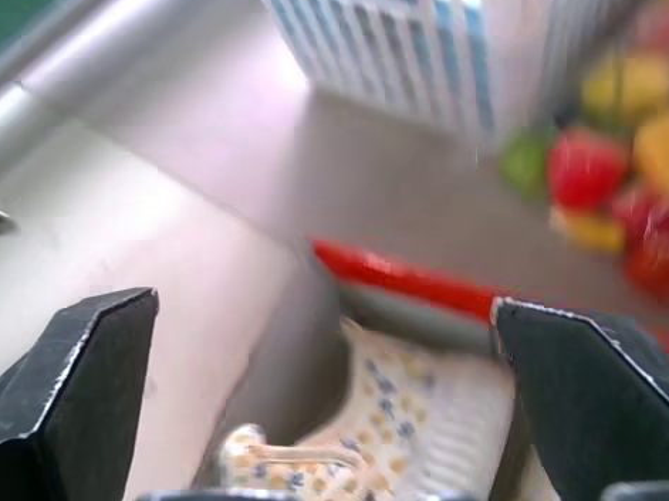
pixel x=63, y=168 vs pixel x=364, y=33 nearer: pixel x=364, y=33
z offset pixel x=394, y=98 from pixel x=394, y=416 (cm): 10.2
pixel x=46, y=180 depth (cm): 41.0
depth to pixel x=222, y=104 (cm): 40.1
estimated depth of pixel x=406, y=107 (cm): 33.8
